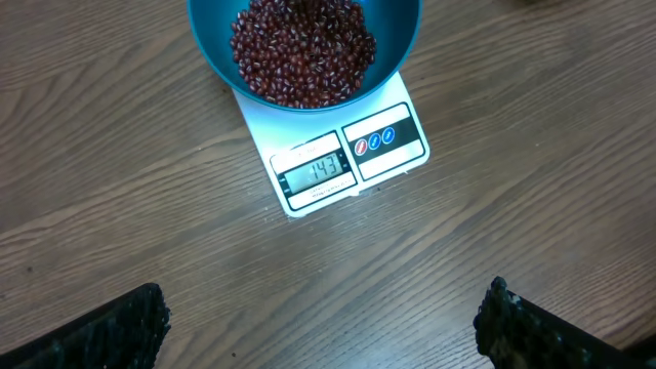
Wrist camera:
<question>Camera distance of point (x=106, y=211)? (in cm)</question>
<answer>31.9cm or so.</answer>
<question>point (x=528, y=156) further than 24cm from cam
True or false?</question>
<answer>True</answer>
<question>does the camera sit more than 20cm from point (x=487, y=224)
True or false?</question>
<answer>True</answer>
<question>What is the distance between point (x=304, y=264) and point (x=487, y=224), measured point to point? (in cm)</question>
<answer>Close to 19.0cm.</answer>
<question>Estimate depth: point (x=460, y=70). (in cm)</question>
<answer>About 34.7cm from the camera.</answer>
